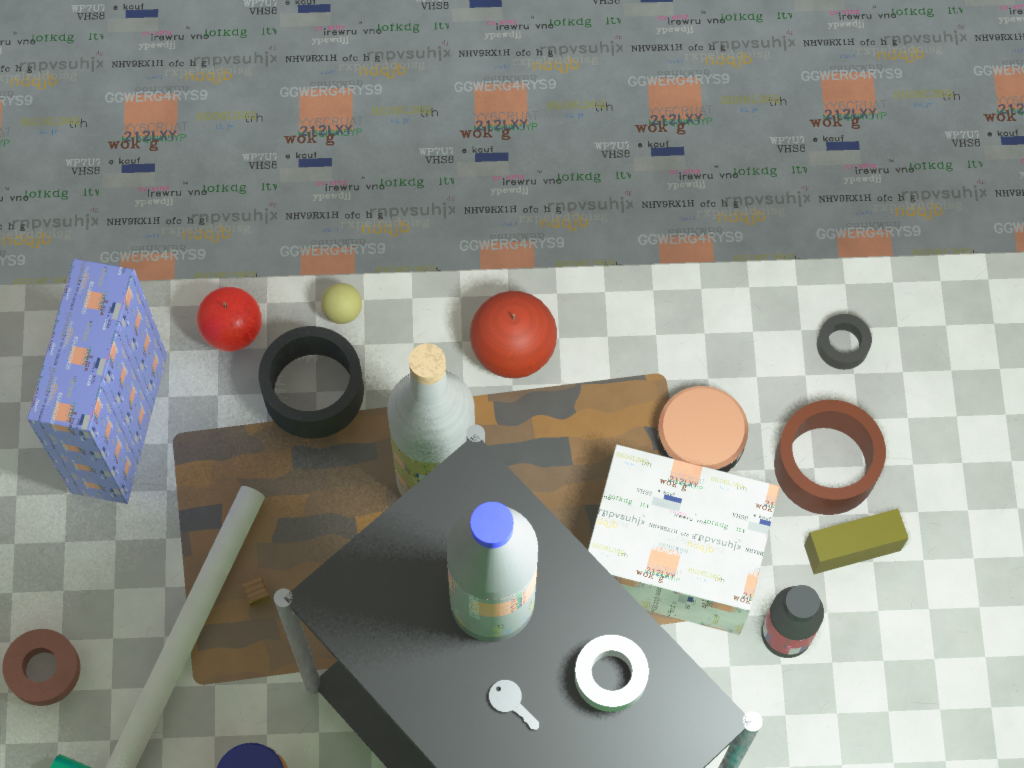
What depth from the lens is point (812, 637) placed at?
1956 mm

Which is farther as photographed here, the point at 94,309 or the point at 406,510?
the point at 94,309

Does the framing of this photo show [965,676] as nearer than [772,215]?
Yes

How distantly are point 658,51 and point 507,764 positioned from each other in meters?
1.704

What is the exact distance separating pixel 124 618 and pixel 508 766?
50.8 cm

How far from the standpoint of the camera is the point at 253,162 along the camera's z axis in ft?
10.150

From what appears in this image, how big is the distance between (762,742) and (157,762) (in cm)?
54.9

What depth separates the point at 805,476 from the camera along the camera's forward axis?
2018mm

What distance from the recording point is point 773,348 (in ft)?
6.939

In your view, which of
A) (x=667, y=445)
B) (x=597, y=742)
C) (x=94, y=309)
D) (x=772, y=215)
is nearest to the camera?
(x=597, y=742)

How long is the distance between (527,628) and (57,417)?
464mm

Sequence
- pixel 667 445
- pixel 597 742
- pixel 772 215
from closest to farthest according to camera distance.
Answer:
pixel 597 742, pixel 667 445, pixel 772 215

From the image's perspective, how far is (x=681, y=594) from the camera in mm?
1941

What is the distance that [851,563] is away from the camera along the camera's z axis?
80.10 inches

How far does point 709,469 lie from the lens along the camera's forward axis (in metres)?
1.977

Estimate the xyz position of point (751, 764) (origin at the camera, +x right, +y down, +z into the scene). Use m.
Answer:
(0.217, 0.345, 1.971)

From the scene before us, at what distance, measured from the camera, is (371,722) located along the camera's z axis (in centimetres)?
196.7

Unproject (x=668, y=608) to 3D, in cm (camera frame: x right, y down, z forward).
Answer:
(14.3, 20.6, 199.4)

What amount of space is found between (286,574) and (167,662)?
0.455 feet

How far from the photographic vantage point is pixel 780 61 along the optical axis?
3.158 meters

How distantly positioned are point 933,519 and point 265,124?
4.570 ft

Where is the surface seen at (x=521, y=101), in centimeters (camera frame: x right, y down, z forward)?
(1.4, -40.7, 313.2)

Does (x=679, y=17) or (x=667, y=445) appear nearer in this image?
(x=667, y=445)
